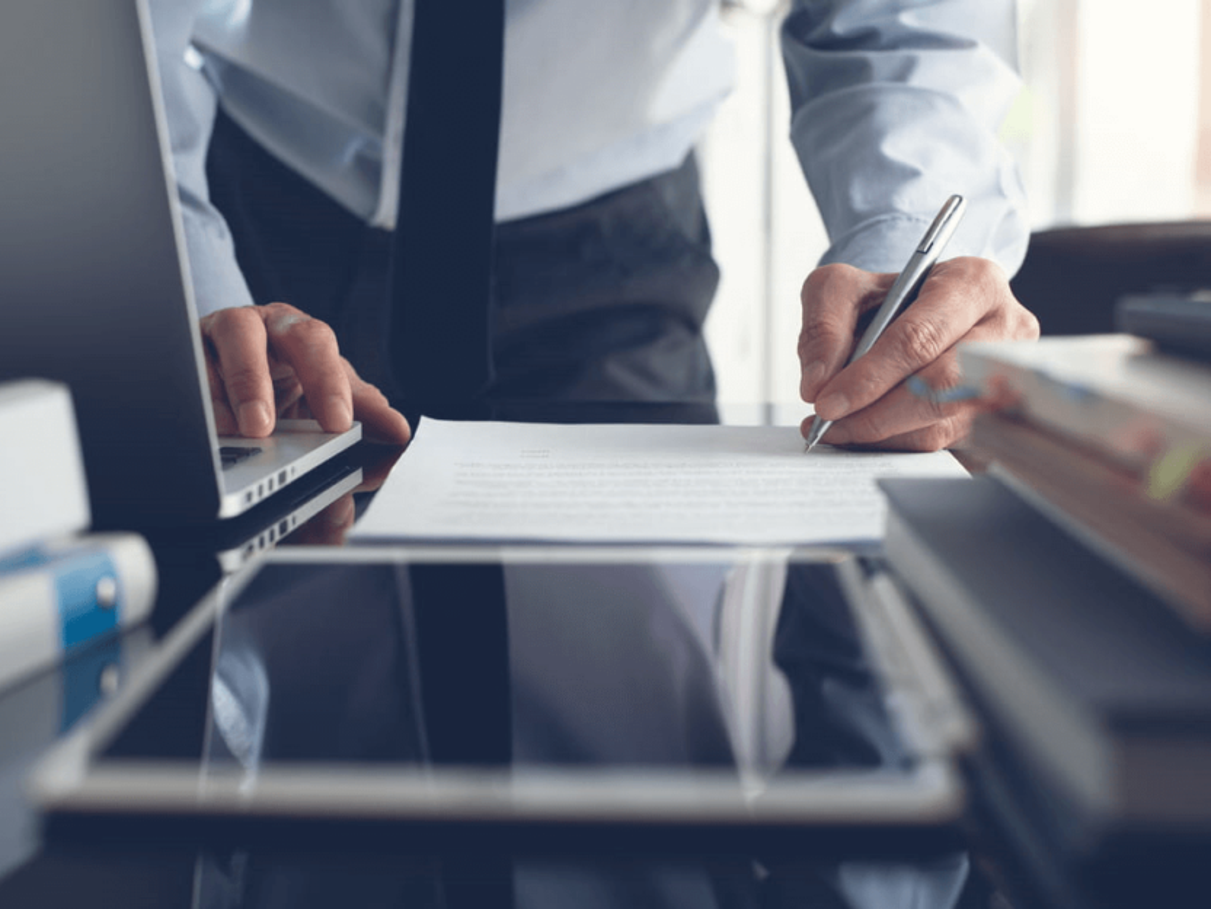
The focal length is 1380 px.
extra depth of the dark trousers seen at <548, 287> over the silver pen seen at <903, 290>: 35.7 centimeters
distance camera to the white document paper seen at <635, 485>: 56.5 centimeters
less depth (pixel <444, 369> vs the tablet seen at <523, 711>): The tablet seen at <523, 711>
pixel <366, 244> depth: 102.0 centimeters
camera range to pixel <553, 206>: 102.4 centimeters
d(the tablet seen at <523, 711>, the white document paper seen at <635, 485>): 21.0 centimeters
